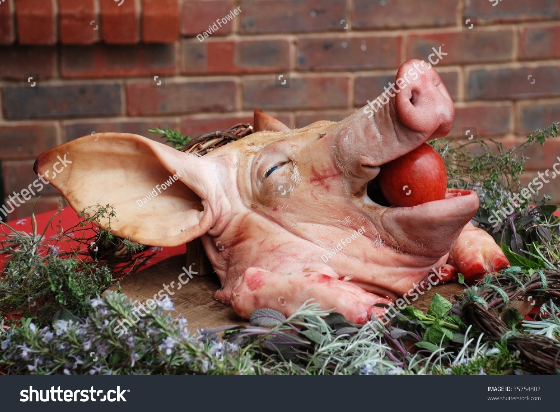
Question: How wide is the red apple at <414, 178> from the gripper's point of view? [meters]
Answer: 0.069 meters

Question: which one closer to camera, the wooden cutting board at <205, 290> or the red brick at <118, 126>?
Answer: the wooden cutting board

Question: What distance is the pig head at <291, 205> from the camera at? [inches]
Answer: 39.4 inches

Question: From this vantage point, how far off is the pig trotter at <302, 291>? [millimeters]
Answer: 933 millimeters

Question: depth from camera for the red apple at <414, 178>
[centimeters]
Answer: 95.0 centimeters

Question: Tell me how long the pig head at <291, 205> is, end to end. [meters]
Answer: 0.488 meters

